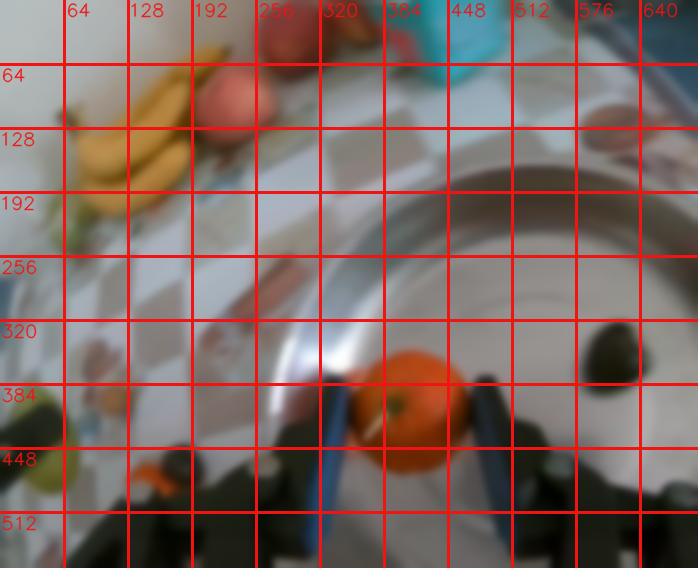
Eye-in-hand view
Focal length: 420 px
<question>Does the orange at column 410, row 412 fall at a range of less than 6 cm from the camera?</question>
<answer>no</answer>
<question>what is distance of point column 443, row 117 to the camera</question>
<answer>25 cm</answer>
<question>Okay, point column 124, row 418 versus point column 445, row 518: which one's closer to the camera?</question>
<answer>point column 445, row 518</answer>
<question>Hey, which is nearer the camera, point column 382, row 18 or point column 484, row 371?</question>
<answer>point column 484, row 371</answer>
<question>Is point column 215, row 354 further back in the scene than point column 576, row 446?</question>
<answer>yes</answer>
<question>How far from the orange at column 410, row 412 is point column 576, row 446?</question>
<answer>9 cm</answer>
